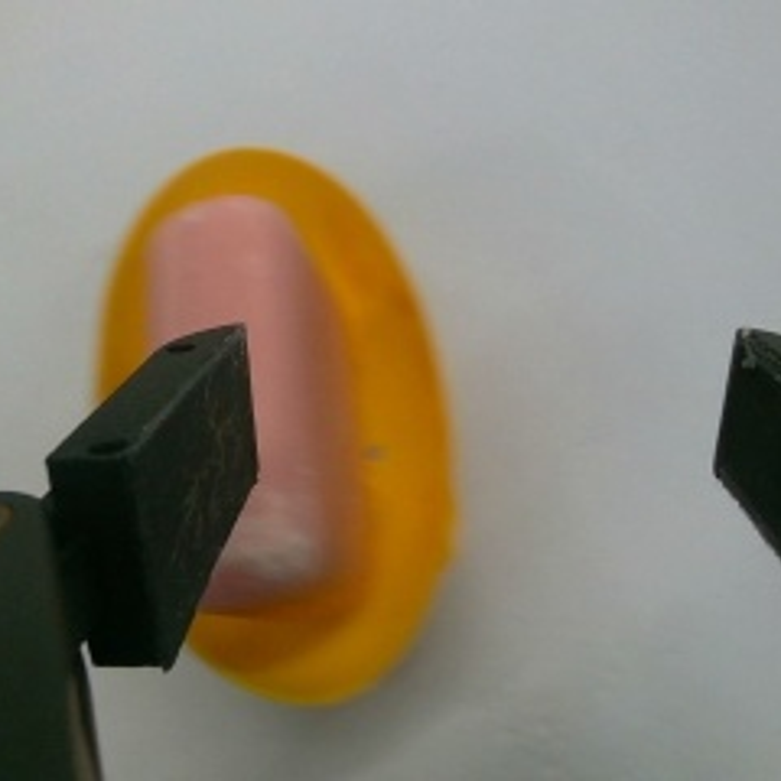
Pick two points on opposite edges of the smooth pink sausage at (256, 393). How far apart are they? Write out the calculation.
True size ≈ 9.0 cm
Endpoints: (218, 198), (296, 591)
Size in pixels = √((296 - 218)² + (591 - 198)²) = 401 px
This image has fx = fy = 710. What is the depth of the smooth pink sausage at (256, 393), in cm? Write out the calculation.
Depth = focal length · true size / size in pixels = 710 · 9.0 / 401 = 15.9 cm
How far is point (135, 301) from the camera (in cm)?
16.1
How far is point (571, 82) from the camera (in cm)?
25.7
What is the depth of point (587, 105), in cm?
25.2
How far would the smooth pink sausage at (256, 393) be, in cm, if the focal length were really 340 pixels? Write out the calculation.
Depth = focal length · true size / size in pixels = 340 · 9.0 / 401 = 7.6 cm
